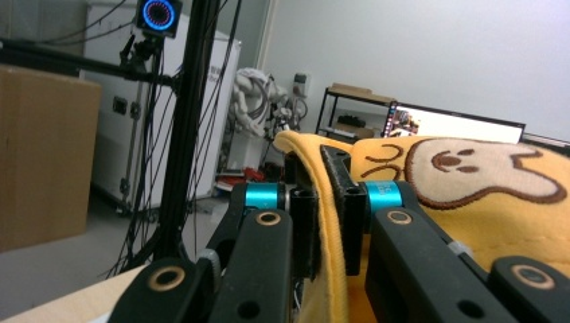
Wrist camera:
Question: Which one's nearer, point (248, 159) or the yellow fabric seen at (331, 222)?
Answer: The yellow fabric seen at (331, 222)

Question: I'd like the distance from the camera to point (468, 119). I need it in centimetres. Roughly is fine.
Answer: About 146 cm

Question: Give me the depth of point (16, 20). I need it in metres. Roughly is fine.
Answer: About 1.94 m

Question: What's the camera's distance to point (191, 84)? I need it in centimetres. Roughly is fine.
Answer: About 120 cm

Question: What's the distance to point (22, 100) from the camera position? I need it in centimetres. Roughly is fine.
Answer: About 136 cm

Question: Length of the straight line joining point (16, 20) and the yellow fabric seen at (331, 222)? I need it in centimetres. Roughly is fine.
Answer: About 275 cm

